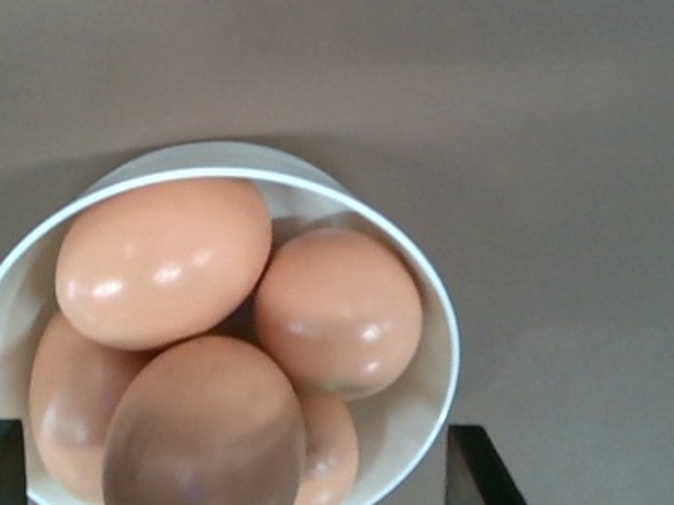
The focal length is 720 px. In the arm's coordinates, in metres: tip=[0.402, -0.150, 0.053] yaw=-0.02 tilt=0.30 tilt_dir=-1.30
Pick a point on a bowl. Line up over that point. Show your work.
Bowl: at (424, 287)
Where the gripper would land: (242, 439)
Error right in the picture ≈ 0.045 m
Error up in the picture ≈ 0.027 m
Picture right, in the arm's axes = (cos(yaw), sin(yaw)) = (cos(-0.02), sin(-0.02)) = (1.000, -0.020)
Picture up, in the arm's axes = (-sin(yaw), cos(yaw)) = (0.020, 1.000)
Move = error right · picture right + error up · picture up = 0.045 · (1.000, -0.020) + 0.027 · (0.020, 1.000) = (0.046, 0.026) m
New position = tip + move = (0.402, -0.150) + (0.046, 0.026) = (0.448, -0.124) m
Distance to move = √(0.046² + 0.026²) = 0.053 m
Lined up already (within 0.02 m)? 0.053 ≥ 0.02, so no
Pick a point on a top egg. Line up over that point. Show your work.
Top egg: at (202, 457)
Where the gripper would land: (242, 439)
Error right in the picture ≈ -0.008 m
Error up in the picture ≈ 0.014 m, after correcting for the viewing angle (in raw pixels, the point is below the landing spot)
Picture right, in the arm's axes = (cos(yaw), sin(yaw)) = (cos(-0.02), sin(-0.02)) = (1.000, -0.020)
Picture up, in the arm's axes = (-sin(yaw), cos(yaw)) = (0.020, 1.000)
Move = error right · picture right + error up · picture up = -0.008 · (1.000, -0.020) + 0.014 · (0.020, 1.000) = (-0.008, 0.014) m
New position = tip + move = (0.402, -0.150) + (-0.008, 0.014) = (0.394, -0.136) m
Distance to move = √((-0.008)² + 0.014²) = 0.016 m
Lined up already (within 0.02 m)? 0.016 < 0.02, so yes
